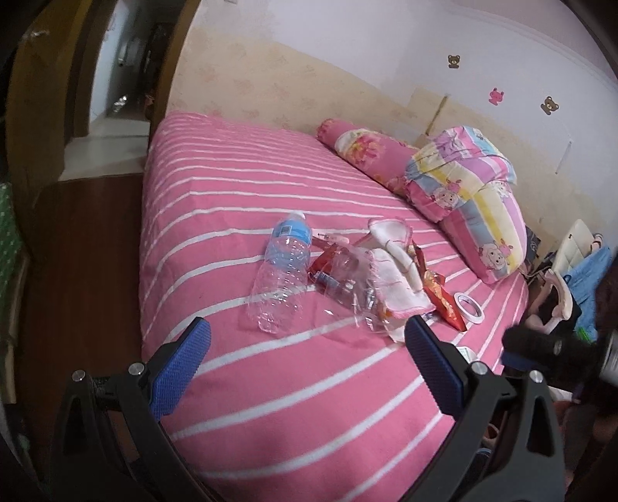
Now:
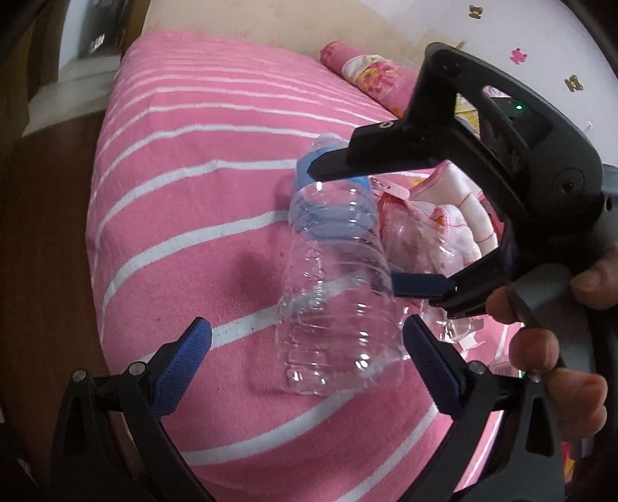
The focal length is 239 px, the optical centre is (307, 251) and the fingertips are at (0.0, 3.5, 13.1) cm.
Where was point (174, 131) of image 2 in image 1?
[207, 210]
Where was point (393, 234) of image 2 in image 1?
[337, 266]
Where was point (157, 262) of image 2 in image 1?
[200, 274]
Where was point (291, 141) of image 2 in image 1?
[278, 216]
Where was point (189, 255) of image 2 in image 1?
[216, 272]
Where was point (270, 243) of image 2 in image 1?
[256, 270]
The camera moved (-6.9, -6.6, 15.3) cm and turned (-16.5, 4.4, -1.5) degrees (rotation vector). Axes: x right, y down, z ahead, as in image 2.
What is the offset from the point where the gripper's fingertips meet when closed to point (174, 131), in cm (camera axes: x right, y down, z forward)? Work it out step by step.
In image 1: (207, 210)
Lens distortion: too large to triangulate
Estimated depth ≈ 19.4 cm
Right of the camera ≈ -13.6 cm
Down from the camera ≈ -12.3 cm
From the fingertips = (right, down, depth) - fingertips = (-13.6, -12.3, 19.4) - (0.0, 3.5, 13.1) = (-13.6, -15.8, 6.3) cm
Is that point where the fingertips would close? no
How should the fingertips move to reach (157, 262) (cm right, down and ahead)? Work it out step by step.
In image 1: (200, 274)
Lens distortion: noticeable, but triangulation still works here
With the camera's turn undone = (200, 274) rotated by (16.5, -4.4, 1.5) degrees = (175, 201)
Parallax in y = 201 - 262 = -61 px
Pixels from centre = 201 - 251 = -50 px
Depth = (focal length * move down - pixels from centre * move ahead) / parallax = (239 * (-6.6) - (-50) * 15.3) / (-61) = (-1577.4 - (-765)) / (-61) = -812.4 / (-61) = 13.3 cm
Right of the camera ≈ -9.7 cm
Down from the camera ≈ 0.7 cm
From the fingertips = (right, down, depth) - fingertips = (-9.7, 0.7, 13.3) - (0.0, 3.5, 13.1) = (-9.7, -2.8, 0.2) cm
Is that point where the fingertips would close? no
